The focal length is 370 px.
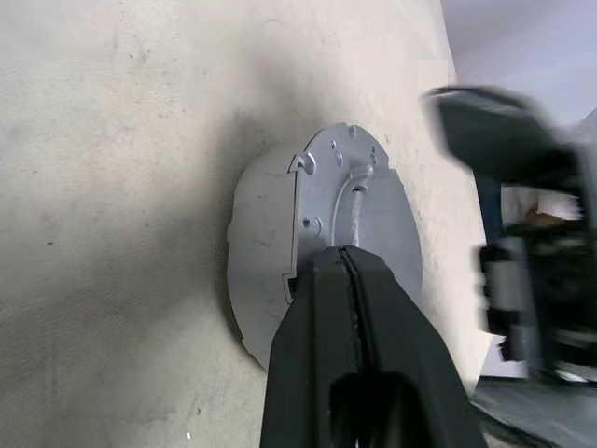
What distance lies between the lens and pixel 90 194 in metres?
0.10

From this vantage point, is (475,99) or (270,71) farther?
(270,71)

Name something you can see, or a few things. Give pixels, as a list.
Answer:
- motor housing [321, 247]

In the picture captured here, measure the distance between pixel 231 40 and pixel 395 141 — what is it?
0.16 m

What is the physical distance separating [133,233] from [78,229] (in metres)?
0.01

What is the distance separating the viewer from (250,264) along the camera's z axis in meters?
0.11

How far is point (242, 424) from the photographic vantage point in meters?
0.12

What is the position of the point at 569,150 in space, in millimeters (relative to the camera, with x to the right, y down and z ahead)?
(94, -26, 126)

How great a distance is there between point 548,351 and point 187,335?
4.98 inches

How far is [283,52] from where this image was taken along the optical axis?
0.18 m

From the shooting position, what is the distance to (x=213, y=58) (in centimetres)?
14.0

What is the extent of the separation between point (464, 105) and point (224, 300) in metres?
0.10

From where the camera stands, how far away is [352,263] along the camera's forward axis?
83 millimetres

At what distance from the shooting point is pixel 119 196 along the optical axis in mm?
102

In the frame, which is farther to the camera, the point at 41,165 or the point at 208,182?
the point at 208,182

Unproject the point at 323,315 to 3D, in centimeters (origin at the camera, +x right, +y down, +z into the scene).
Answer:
(0.4, 1.6, 6.6)

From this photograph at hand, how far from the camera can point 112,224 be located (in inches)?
3.89

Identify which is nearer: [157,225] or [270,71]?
[157,225]
